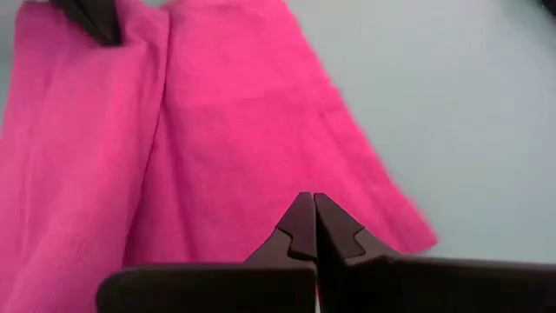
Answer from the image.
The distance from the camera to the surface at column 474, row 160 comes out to 8 in.
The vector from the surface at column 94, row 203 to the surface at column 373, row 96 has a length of 8 in.
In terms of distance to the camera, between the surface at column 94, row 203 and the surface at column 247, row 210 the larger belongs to the surface at column 247, row 210.
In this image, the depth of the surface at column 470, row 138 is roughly 8 in.
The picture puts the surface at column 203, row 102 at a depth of 8 in.
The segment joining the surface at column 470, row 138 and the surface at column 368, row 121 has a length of 3 in.
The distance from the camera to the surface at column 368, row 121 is 8 in.
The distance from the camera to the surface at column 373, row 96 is 9 in.
